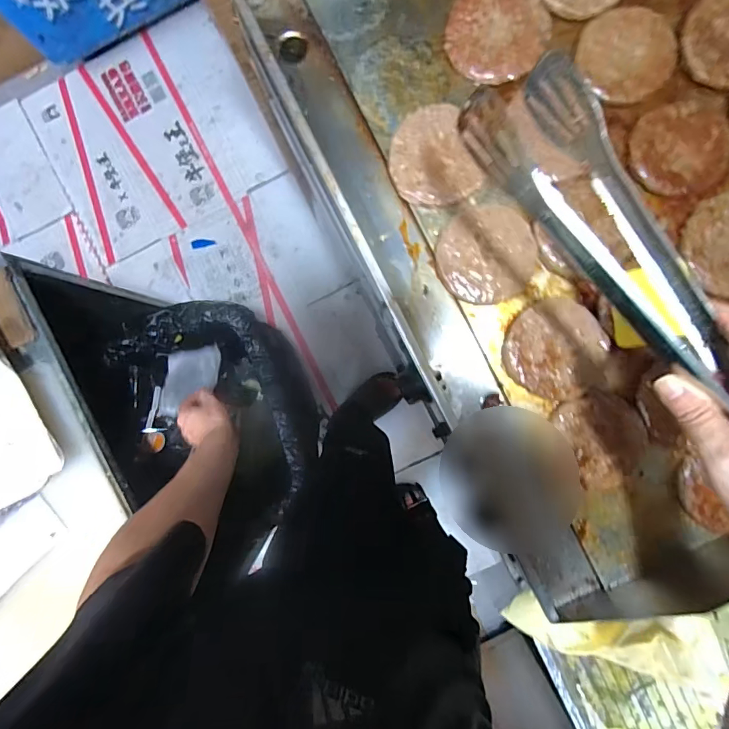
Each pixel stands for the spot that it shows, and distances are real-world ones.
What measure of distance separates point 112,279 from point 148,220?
206mm

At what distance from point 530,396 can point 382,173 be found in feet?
0.924

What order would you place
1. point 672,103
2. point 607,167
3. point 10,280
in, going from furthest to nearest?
point 10,280
point 672,103
point 607,167

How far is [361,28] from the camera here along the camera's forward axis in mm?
445

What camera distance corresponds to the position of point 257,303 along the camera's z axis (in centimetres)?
131.4

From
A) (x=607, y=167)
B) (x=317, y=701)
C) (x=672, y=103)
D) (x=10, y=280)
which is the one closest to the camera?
(x=317, y=701)

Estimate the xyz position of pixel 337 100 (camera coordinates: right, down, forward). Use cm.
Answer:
(-2.9, -27.7, 46.1)

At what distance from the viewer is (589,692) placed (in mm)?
580

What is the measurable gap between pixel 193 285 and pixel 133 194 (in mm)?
314

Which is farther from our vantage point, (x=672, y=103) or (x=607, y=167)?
(x=672, y=103)

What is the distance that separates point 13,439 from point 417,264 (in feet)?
1.638

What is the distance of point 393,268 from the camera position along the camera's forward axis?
46.8 cm

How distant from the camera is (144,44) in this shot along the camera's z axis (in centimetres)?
121.4

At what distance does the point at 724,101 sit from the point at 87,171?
4.815 feet

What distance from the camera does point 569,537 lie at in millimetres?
458

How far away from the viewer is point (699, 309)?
278 millimetres

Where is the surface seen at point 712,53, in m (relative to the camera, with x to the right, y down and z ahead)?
(0.330, -0.295, 0.425)

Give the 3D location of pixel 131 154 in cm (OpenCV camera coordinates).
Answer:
(-68.9, -62.0, 128.0)

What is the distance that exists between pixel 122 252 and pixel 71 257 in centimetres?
14.7

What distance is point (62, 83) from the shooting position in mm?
1241

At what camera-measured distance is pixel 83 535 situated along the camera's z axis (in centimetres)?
56.6

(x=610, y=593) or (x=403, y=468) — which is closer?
(x=610, y=593)

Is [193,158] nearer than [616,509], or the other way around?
[616,509]
